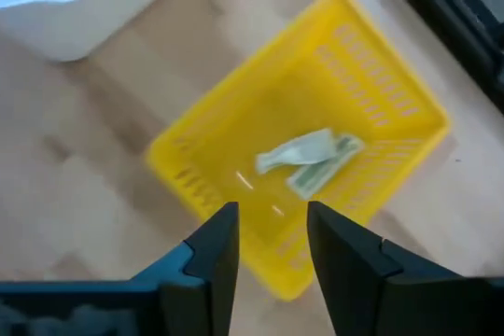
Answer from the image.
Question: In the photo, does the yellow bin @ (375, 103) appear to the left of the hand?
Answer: No.

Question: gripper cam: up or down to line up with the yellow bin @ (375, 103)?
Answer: Up.

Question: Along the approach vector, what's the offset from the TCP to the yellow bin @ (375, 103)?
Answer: ~5.0 inches.

